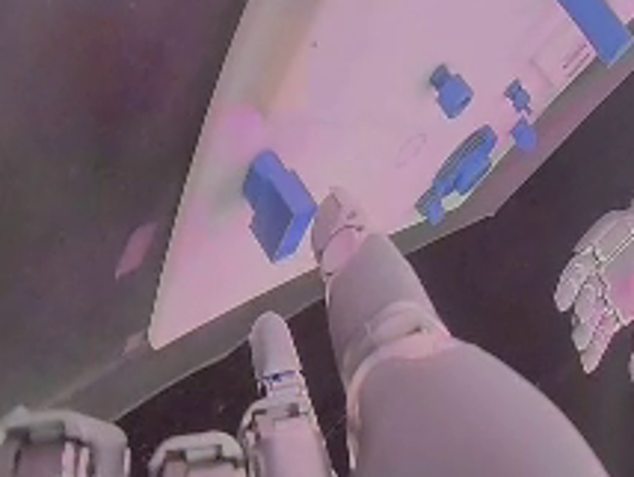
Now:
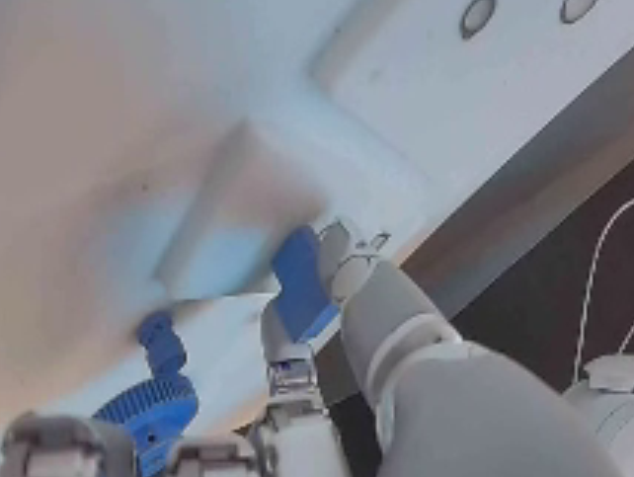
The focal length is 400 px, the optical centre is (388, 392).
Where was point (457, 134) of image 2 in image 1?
[620, 7]
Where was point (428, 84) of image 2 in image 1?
out of view
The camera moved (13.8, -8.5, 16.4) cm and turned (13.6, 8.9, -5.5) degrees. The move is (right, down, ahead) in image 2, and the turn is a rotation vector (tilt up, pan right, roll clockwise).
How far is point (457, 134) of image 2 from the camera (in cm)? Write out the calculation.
Match in image 1: (620, 7)
Lens distortion: too large to triangulate
Depth ≈ 14.6 cm
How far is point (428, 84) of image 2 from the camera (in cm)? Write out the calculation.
Match in image 1: out of view, so can't triangulate
Depth ≈ 10.6 cm
